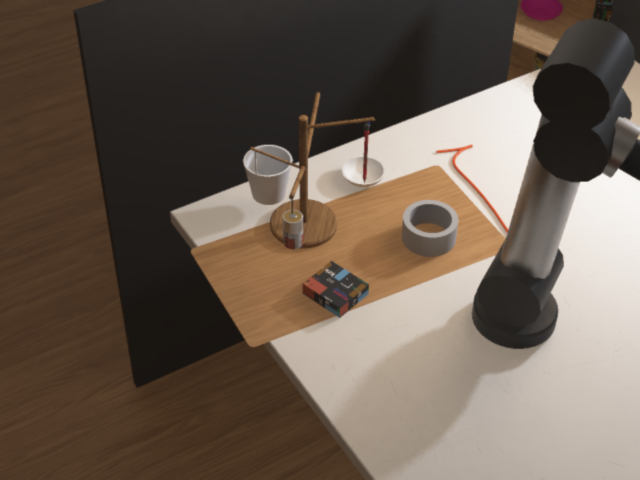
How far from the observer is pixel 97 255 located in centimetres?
328.3

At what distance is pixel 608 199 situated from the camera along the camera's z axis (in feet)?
7.165

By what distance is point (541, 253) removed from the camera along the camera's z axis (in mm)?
1797

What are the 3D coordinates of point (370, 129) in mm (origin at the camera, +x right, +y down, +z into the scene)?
(122, -266, 2816)

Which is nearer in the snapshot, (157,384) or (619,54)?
(619,54)

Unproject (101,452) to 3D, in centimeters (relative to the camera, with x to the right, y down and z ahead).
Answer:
(-52.4, 51.0, 280.4)

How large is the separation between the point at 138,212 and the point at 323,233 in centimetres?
63.1

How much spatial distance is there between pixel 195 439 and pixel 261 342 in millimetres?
984

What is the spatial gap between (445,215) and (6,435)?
4.385ft

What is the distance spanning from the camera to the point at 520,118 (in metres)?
2.357

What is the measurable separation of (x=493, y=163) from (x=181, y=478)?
1.090 m

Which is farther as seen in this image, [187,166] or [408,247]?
[187,166]

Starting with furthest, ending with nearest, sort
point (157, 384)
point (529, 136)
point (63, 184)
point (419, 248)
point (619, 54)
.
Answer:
point (63, 184), point (157, 384), point (529, 136), point (419, 248), point (619, 54)

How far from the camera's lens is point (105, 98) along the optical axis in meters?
2.331

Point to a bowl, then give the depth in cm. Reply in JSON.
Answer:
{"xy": [355, 171], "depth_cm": 222.8}

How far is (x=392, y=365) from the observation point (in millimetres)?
1891

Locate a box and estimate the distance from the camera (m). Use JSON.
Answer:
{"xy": [335, 289], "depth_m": 1.976}

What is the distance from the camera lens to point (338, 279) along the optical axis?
1.993 metres

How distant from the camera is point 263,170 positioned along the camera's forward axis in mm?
2138
